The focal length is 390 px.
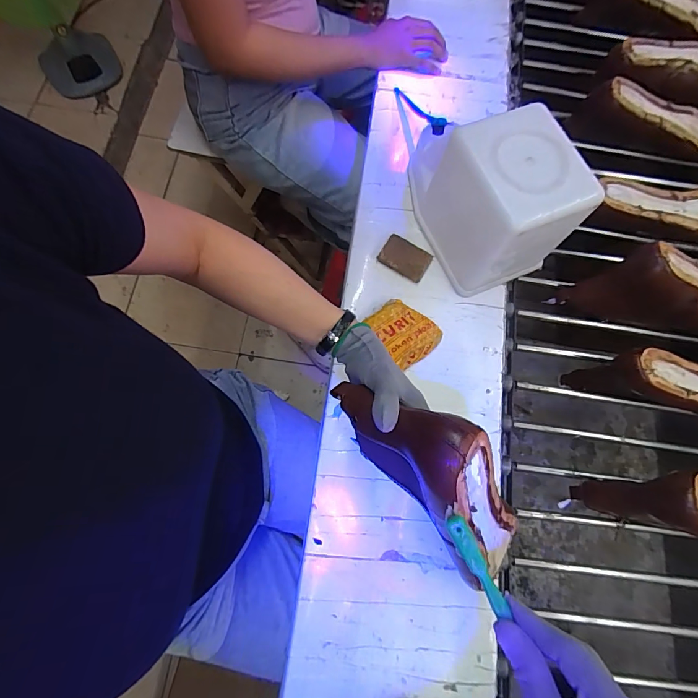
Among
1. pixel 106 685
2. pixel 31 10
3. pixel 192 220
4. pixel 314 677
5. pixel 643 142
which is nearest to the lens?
pixel 106 685

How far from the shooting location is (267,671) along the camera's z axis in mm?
521

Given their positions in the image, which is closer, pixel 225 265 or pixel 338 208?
pixel 225 265

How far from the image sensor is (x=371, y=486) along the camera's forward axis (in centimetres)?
48.2

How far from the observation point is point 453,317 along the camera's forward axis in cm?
55.2

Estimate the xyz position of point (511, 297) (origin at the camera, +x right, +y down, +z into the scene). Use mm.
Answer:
(250, -80, 600)

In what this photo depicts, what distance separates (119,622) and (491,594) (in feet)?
0.805

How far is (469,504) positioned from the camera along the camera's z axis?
0.315 m

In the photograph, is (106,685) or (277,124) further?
(277,124)

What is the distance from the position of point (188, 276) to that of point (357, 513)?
1.086 feet

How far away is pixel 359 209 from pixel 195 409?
16.24 inches

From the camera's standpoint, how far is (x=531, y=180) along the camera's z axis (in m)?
0.426

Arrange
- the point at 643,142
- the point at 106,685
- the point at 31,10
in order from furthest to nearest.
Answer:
the point at 31,10
the point at 643,142
the point at 106,685

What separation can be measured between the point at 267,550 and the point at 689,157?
0.972m

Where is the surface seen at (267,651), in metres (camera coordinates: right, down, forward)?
(-0.108, 0.401, 0.517)

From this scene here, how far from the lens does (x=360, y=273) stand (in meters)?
0.572

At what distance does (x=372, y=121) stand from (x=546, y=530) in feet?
2.462

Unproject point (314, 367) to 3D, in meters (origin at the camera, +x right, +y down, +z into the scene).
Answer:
(-0.115, 0.063, 1.307)

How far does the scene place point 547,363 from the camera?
740mm

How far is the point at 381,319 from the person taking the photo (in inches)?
20.55

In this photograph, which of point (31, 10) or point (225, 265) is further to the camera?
point (31, 10)

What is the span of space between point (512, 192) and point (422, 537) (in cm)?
40.9

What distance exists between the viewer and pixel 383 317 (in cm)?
52.2
